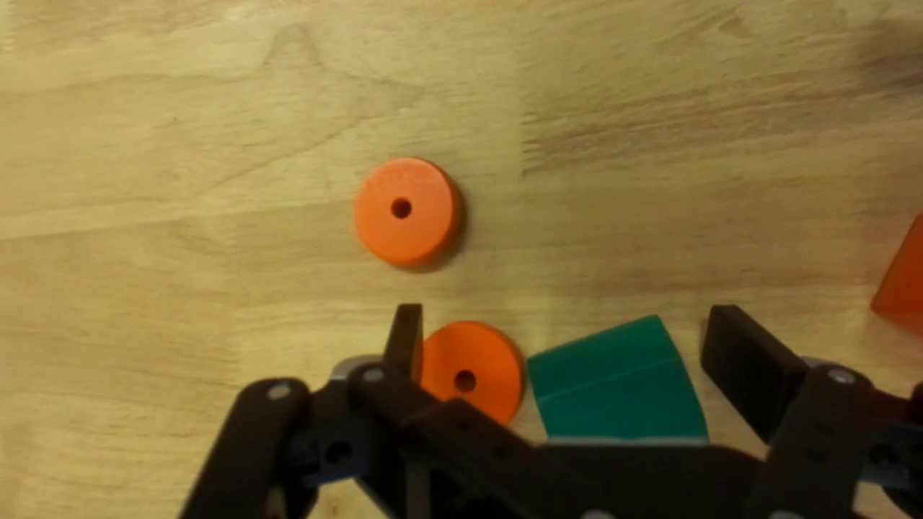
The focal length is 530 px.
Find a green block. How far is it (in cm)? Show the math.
Position in the image: (620, 388)
Edge pixels: (542, 424), (688, 376)
Span in pixels = √((688 - 542)² + (424 - 376)²) = 154 px
Real span ≈ 3.9 cm
Distance = focal length · real span / span in pixels = 530 · 3.9 / 154 = 13.4 cm
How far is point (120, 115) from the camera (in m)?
0.215
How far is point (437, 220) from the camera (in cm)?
17.3
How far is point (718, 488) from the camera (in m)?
0.085
